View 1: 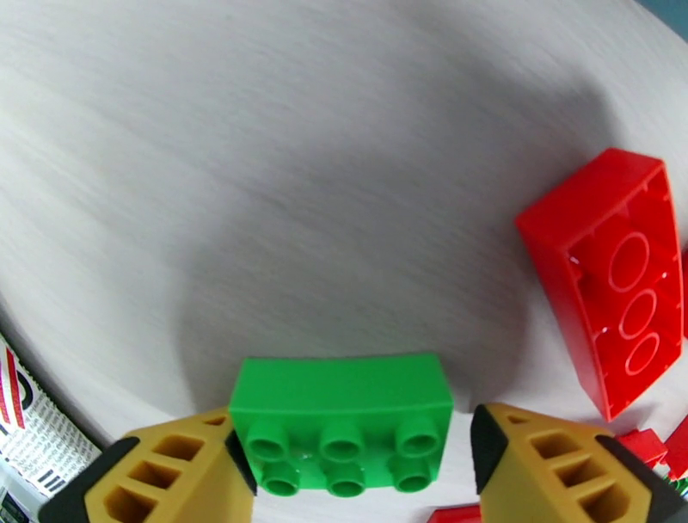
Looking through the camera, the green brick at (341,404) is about 69 millimeters away.
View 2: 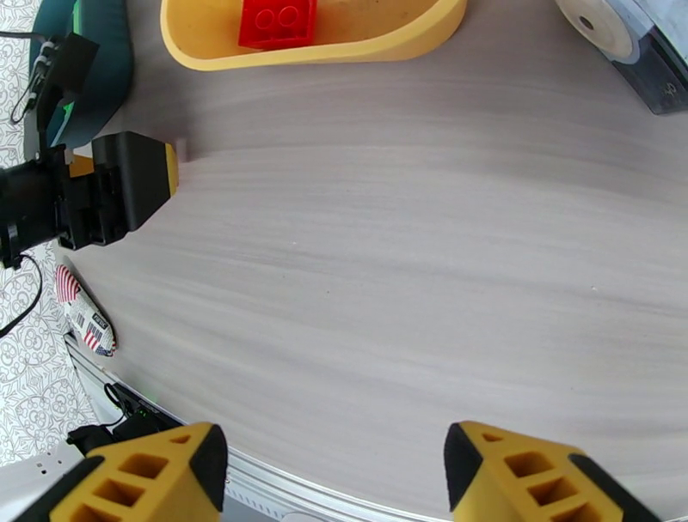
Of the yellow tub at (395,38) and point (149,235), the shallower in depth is the yellow tub at (395,38).
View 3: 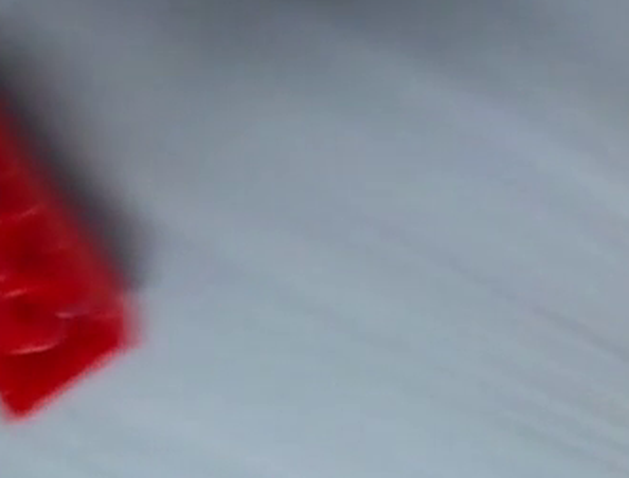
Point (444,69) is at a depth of 165 millimeters.
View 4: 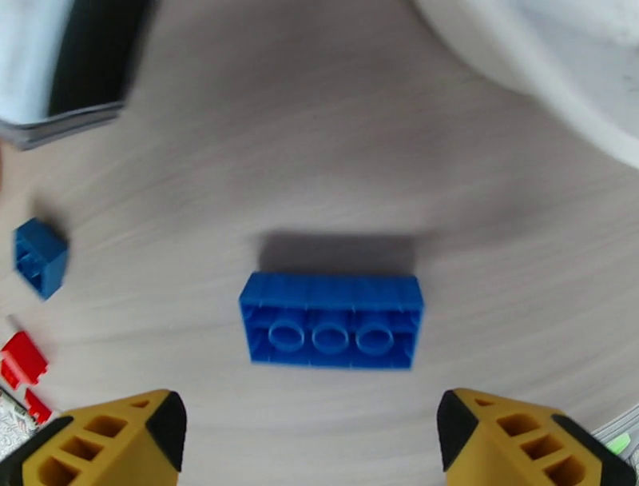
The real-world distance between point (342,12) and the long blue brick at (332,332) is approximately 110 millimeters.
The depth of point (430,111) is 97 millimeters.
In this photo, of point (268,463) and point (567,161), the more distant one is point (268,463).
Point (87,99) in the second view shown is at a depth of 212 millimeters.
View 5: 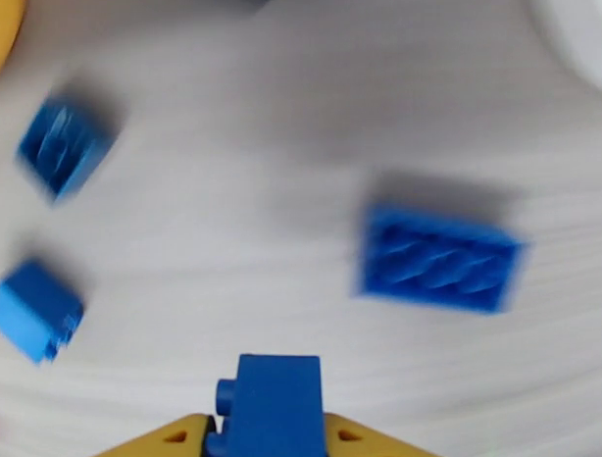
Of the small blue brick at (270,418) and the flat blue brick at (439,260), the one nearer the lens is the small blue brick.
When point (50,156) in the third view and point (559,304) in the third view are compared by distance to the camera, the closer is point (50,156) in the third view.
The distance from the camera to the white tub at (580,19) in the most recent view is 128 millimeters.
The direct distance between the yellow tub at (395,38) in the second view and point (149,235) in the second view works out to 274 millimeters.
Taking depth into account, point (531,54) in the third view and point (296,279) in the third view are 71 millimeters apart.
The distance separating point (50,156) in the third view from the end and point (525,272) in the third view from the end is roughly 107 millimeters.
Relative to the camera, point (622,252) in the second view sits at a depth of 143 millimeters.
